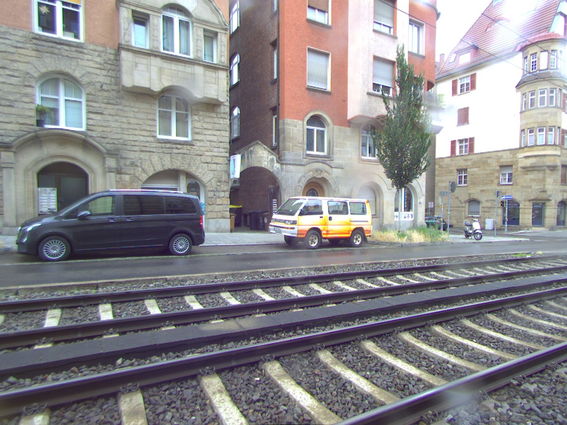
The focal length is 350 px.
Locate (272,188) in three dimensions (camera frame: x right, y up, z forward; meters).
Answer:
(-0.54, 1.19, 18.01)

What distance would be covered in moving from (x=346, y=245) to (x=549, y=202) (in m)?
28.6

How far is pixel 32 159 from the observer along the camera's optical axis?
1280cm

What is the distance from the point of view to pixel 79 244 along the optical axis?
31.1ft

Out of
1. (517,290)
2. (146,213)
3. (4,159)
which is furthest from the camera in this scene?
(4,159)

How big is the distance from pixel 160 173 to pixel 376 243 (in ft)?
32.2

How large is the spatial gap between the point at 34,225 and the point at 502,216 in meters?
38.4

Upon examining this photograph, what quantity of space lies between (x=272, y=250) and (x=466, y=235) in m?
13.4

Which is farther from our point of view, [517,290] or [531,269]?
[531,269]

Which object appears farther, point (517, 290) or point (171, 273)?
point (171, 273)

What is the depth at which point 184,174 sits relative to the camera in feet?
52.1

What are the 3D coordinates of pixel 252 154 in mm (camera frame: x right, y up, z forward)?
(-1506, 2688, 17017)

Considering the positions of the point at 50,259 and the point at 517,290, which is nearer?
the point at 517,290

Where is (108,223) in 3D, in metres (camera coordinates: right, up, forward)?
(-4.81, -0.29, 9.76)

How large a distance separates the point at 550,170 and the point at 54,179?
125ft

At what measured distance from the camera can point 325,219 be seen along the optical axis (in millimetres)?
13508

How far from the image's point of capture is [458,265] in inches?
396

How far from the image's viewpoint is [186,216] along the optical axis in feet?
35.2

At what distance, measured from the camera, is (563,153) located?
33019 mm

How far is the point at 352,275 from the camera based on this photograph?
8.17m

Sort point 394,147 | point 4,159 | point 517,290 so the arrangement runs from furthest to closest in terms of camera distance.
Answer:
point 394,147
point 4,159
point 517,290

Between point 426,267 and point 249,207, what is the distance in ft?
44.9

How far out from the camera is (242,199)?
73.6 ft
